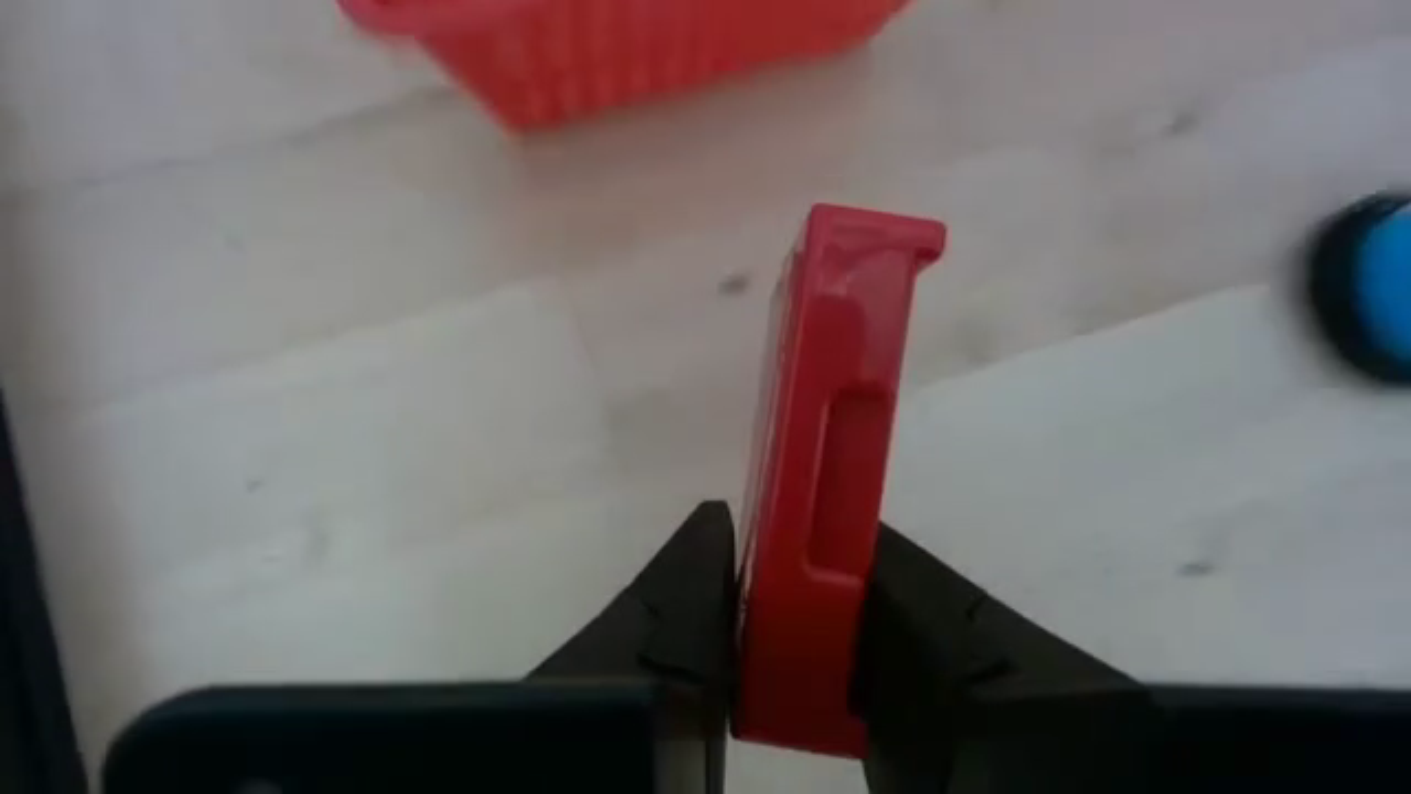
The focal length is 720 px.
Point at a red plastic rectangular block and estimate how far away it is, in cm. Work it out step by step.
Pixel: (865, 252)
Opposite edges: (785, 744), (868, 213)
Size in the image = sqrt((868 - 785)^2 + (744 - 213)^2) = 537 px
True size ≈ 6.0 cm
Distance from the camera = focal length * true size / size in the image = 720 * 6.0 / 537 = 8.0 cm
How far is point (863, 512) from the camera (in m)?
0.080
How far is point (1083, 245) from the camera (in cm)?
16.5
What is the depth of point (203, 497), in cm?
14.2
